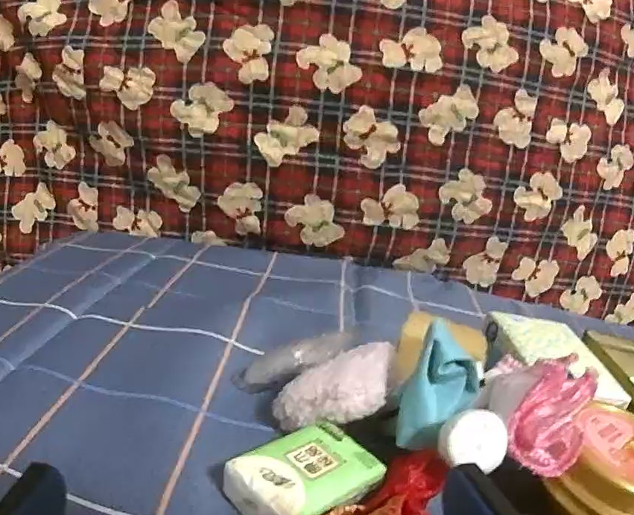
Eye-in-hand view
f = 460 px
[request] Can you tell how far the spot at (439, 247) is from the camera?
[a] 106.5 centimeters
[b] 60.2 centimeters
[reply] b
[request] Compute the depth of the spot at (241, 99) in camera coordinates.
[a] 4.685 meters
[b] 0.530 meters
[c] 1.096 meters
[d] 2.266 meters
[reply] b
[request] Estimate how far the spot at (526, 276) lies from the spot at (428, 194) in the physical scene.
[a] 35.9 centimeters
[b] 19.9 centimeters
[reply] b
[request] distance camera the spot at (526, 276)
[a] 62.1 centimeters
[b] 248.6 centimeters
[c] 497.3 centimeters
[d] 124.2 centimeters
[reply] a
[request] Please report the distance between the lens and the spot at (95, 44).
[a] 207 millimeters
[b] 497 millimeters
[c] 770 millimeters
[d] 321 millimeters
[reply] b
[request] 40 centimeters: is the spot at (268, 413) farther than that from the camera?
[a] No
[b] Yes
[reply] a
